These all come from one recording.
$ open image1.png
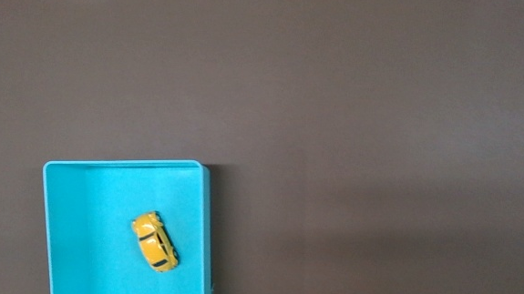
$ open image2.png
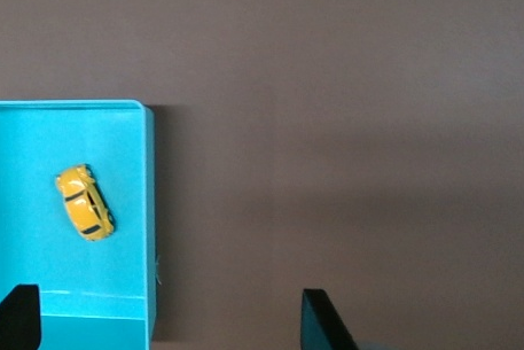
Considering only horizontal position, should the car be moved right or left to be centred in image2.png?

right

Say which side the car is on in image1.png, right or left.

left

